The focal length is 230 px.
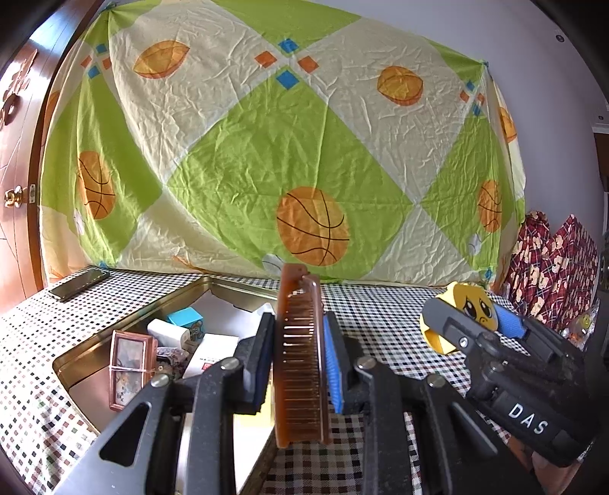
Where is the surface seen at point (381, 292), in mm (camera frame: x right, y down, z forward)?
(194, 73, 507)

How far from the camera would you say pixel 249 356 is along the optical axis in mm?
83

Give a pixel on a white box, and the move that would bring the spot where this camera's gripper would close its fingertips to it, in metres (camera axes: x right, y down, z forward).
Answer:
(213,352), offset (-0.084, 0.058, 0.081)

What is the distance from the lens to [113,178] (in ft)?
1.205

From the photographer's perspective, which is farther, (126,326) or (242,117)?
(242,117)

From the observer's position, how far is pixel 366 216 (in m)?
0.467

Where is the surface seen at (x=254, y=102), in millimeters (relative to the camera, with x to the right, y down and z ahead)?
(-84, -306, 373)

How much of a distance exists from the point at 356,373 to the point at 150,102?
559mm

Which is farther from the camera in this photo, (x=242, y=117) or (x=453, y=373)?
(x=242, y=117)

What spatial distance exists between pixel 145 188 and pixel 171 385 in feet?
1.568

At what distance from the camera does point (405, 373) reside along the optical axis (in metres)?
0.243

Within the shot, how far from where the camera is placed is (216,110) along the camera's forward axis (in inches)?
14.36

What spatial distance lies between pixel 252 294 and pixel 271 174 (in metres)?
0.227

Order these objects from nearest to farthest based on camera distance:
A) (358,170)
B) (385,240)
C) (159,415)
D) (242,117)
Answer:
(159,415)
(242,117)
(358,170)
(385,240)

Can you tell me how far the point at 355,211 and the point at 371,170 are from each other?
0.310 feet

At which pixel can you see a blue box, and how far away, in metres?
(187, 318), 0.254 metres

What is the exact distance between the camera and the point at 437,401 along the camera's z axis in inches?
2.12

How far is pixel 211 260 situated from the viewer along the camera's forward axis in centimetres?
47.8

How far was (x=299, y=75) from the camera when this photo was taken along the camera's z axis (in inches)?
14.43

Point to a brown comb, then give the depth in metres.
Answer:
[300,358], 0.104 metres
